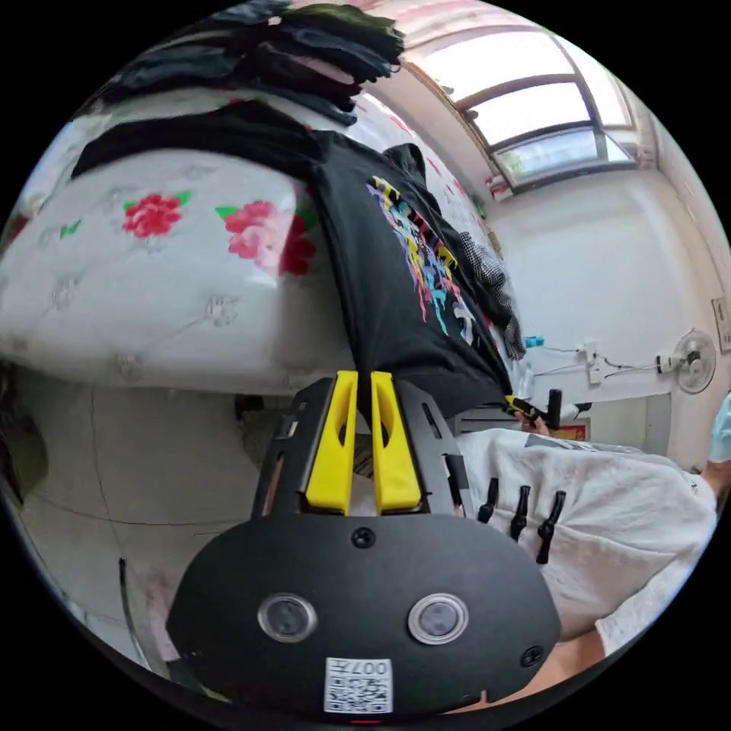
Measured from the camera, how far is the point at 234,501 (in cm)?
67.7

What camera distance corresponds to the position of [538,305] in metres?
1.447

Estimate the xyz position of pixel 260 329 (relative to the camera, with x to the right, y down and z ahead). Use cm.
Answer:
(-11.9, -4.6, 21.7)

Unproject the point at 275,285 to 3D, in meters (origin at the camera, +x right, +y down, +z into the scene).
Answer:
(-0.112, -0.105, 0.235)

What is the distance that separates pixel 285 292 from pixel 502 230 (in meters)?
2.427

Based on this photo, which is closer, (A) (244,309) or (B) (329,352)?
(A) (244,309)

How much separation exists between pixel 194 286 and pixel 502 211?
104.40 inches

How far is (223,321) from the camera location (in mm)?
189

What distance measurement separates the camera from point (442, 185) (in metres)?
0.933

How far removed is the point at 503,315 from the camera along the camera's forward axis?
3.252 ft

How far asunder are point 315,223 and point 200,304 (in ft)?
0.728

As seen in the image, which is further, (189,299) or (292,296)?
(292,296)

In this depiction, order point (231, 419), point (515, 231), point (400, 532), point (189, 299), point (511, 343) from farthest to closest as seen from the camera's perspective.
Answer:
point (515, 231)
point (511, 343)
point (231, 419)
point (189, 299)
point (400, 532)

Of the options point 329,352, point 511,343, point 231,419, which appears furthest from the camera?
point 511,343

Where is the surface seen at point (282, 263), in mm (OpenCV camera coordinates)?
(-111, -140, 245)

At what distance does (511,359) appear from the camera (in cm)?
119.9

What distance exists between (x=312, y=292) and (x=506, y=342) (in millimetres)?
1265

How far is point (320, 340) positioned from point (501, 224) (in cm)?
247.0

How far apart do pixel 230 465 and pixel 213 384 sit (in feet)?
2.398

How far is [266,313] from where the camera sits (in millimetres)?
223

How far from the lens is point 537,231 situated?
53.09 inches

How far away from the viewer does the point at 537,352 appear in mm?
1468
